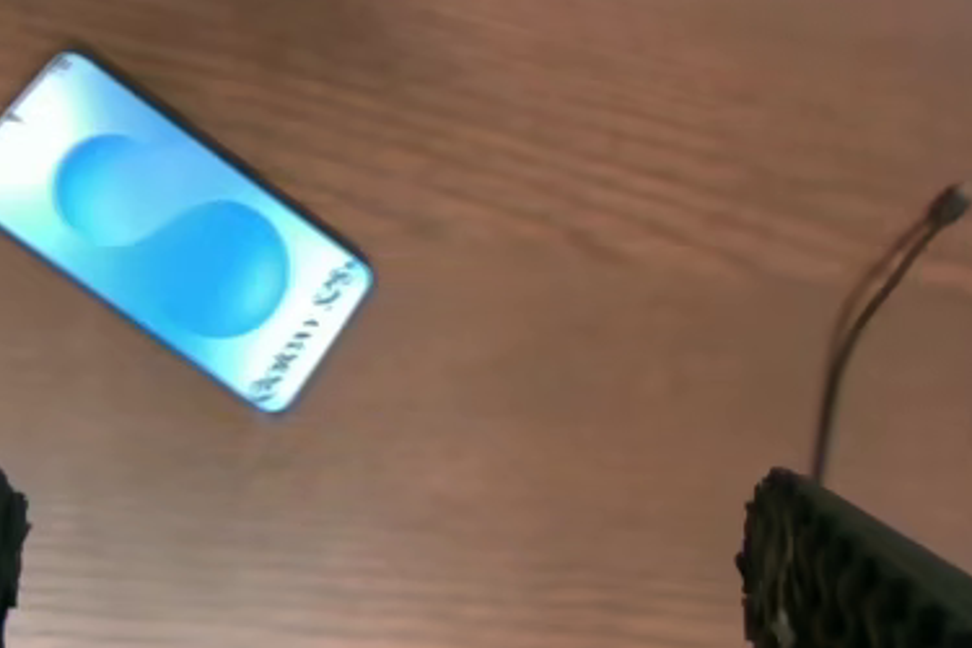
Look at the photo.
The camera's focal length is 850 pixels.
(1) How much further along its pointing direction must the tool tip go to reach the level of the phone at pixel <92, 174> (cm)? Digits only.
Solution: 23.1
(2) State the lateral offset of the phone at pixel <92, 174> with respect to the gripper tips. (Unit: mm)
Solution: left: 116
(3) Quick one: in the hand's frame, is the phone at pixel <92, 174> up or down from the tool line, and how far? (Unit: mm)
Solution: down: 57
